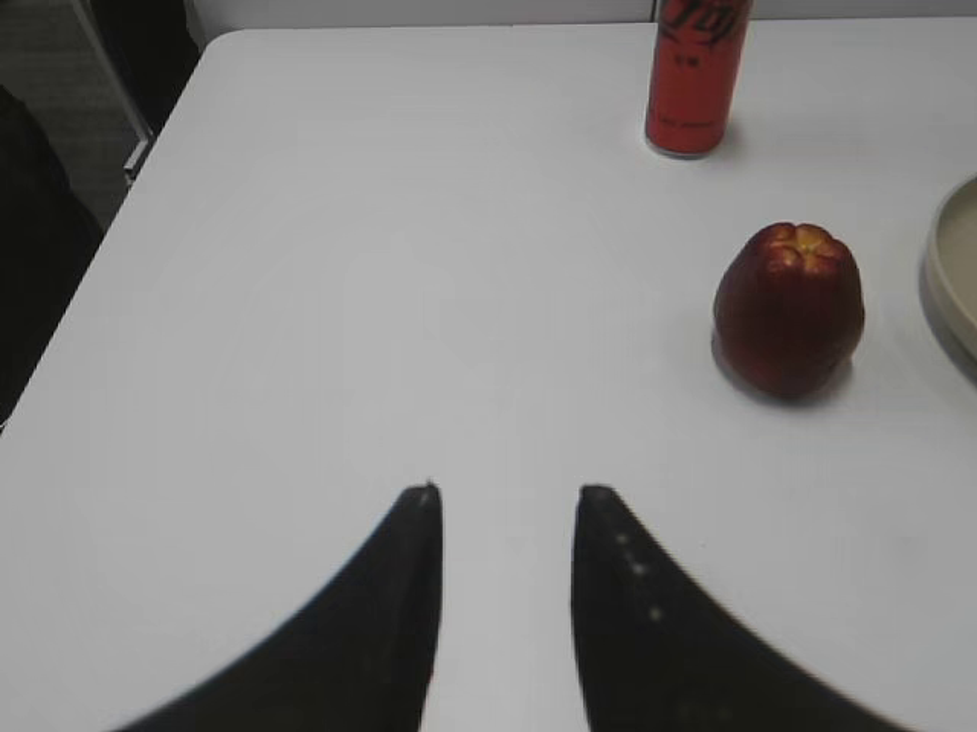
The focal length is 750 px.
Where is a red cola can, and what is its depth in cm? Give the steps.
Position in the image: (698, 73)
Edge pixels: (652, 71), (735, 81)
Size in the image = sqrt((735 - 652)^2 + (81 - 71)^2) = 84 px
Actual size ≈ 5.2 cm
Distance = focal length * actual size / size in the image = 750 * 5.2 / 84 = 46.4 cm
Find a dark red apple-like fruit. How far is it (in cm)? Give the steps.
Position in the image: (789, 310)
Edge pixels: (749, 392), (828, 234)
Size in the image = sqrt((828 - 749)^2 + (392 - 234)^2) = 177 px
Actual size ≈ 8.8 cm
Distance = focal length * actual size / size in the image = 750 * 8.8 / 177 = 37.3 cm
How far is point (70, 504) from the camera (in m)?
0.356
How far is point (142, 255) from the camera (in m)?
0.459
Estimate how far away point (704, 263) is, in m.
0.448
